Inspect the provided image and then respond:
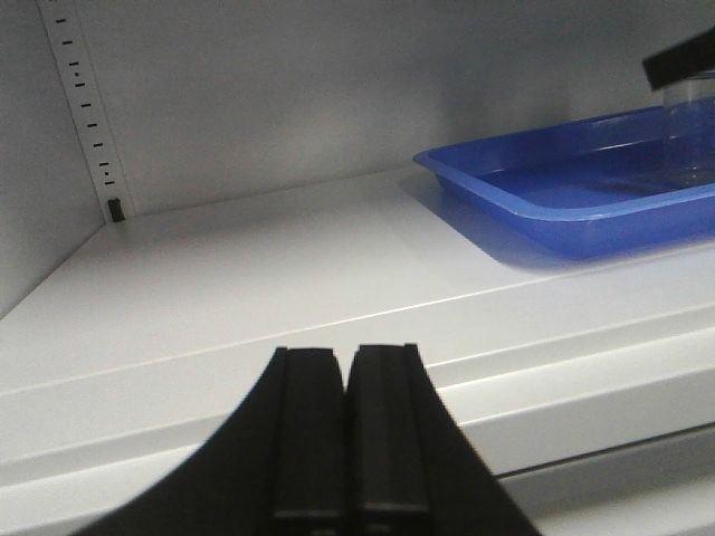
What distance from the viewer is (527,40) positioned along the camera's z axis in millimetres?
597

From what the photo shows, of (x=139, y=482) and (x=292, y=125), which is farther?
(x=292, y=125)

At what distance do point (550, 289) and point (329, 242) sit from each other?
0.171m

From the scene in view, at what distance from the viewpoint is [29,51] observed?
1.571 feet

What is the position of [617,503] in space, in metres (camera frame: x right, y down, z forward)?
(0.108, 0.103, 0.220)

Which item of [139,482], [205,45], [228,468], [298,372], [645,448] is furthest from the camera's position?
[205,45]

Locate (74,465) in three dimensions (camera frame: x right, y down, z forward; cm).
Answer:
(-9.7, 7.9, 19.9)

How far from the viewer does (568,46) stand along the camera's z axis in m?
0.606

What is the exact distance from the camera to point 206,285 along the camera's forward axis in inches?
13.92

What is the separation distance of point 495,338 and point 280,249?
0.664ft

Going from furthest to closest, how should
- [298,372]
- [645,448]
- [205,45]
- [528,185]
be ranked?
1. [205,45]
2. [528,185]
3. [645,448]
4. [298,372]

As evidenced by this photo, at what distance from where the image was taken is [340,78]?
0.577 meters

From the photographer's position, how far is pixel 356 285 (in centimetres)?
31.1

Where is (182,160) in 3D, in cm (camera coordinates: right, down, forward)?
(-16.8, -8.7, 57.5)

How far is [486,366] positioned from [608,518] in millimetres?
78

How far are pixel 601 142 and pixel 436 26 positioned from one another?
205 mm

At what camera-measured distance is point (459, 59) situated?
591 millimetres

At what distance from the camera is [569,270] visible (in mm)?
278

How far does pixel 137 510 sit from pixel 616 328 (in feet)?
0.685

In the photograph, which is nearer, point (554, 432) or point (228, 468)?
point (228, 468)

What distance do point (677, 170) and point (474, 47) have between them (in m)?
0.265

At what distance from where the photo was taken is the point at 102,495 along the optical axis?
0.183 meters
